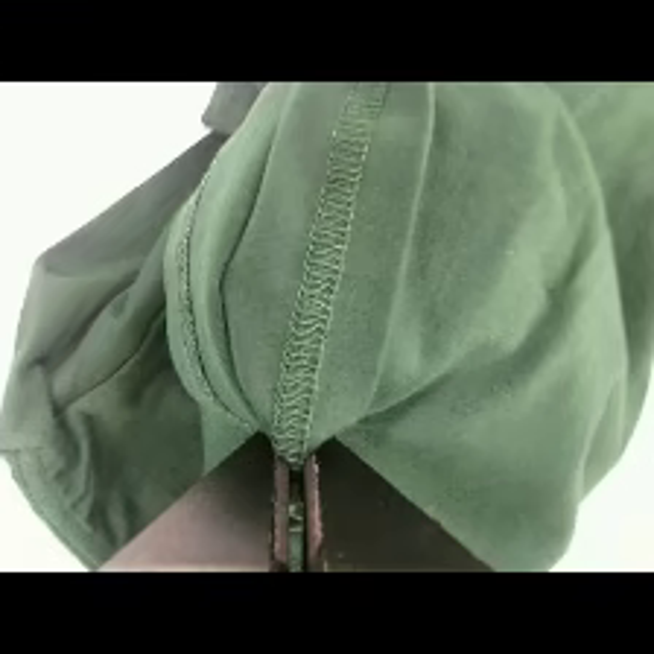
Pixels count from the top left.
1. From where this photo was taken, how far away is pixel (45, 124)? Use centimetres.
~21.4 cm
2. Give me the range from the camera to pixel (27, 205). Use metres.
~0.215 m
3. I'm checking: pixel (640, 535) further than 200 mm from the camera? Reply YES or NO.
YES
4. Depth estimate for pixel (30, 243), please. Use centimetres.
~21.7 cm
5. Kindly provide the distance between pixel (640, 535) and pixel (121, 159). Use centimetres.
~33.7 cm
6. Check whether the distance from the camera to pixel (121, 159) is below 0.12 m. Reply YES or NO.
NO
